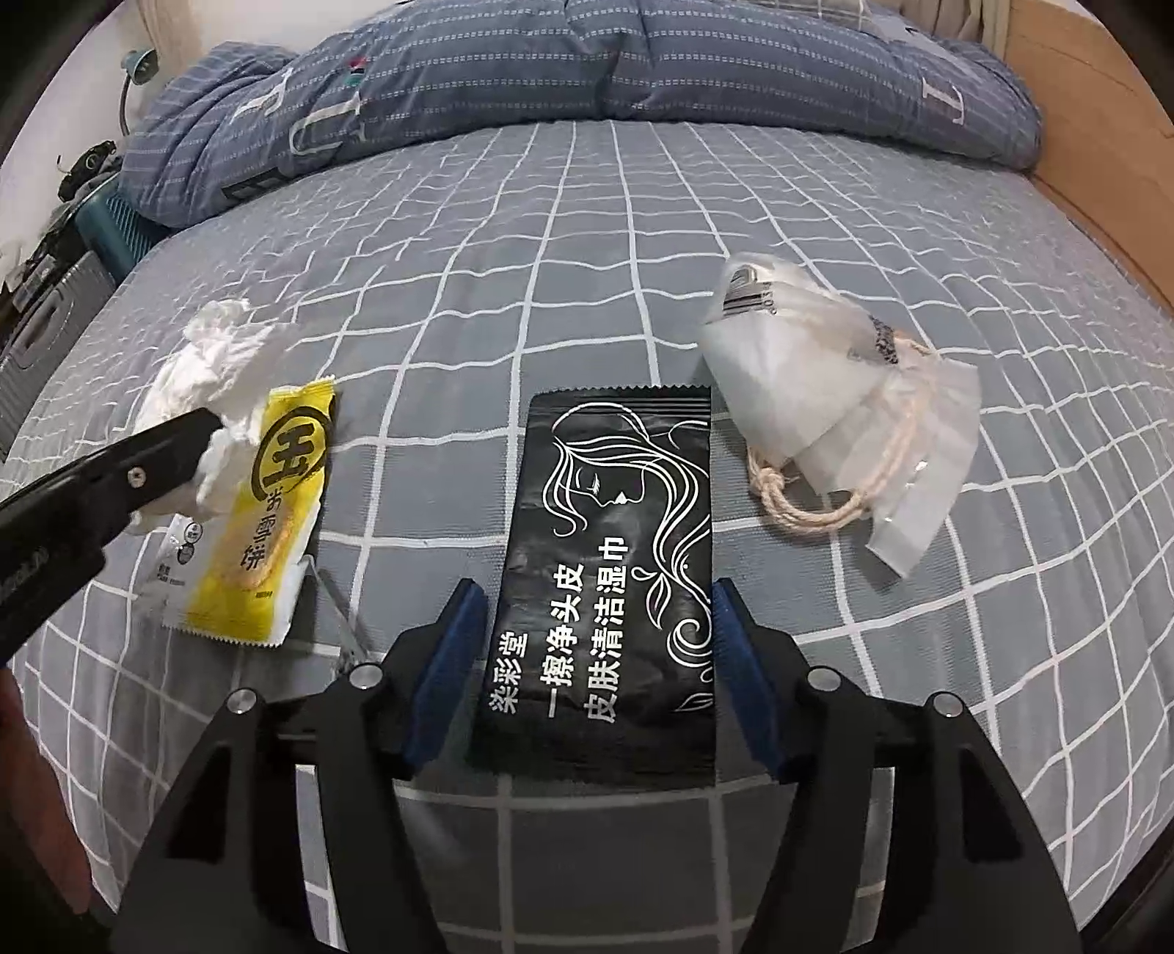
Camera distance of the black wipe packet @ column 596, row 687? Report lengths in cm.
Approx. 10.1 centimetres
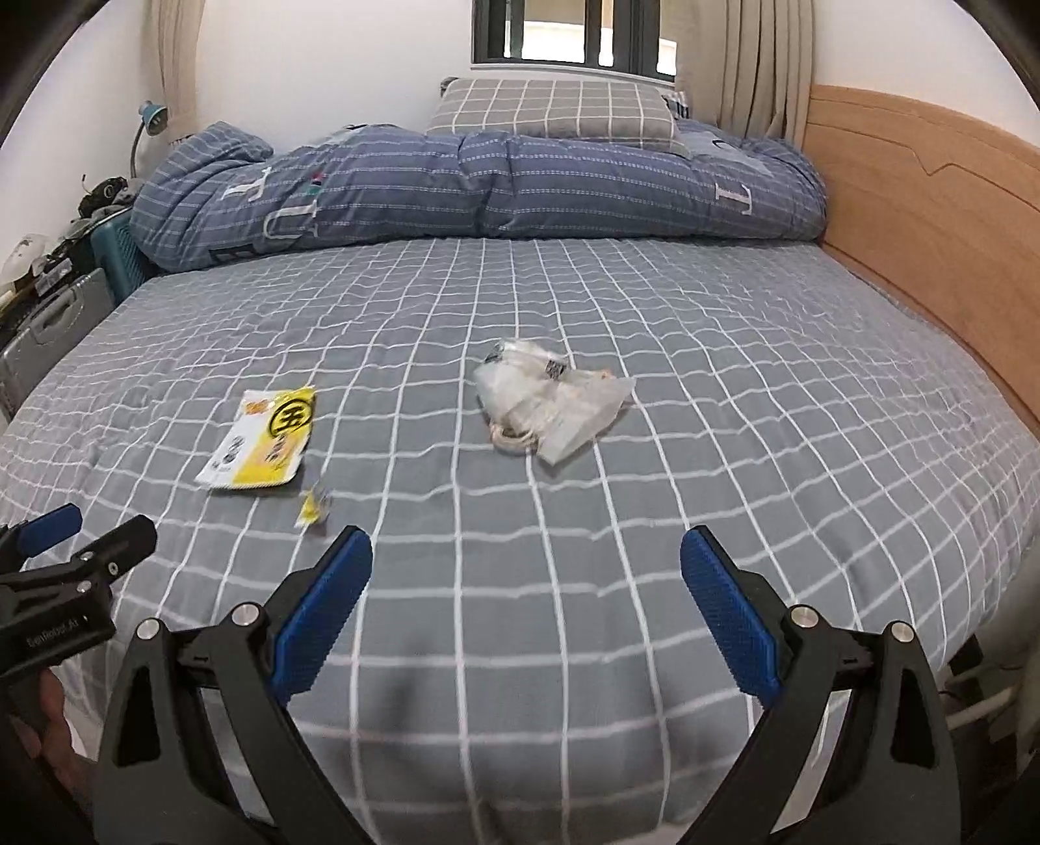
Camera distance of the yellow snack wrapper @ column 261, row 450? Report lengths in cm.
Approx. 25.2 centimetres
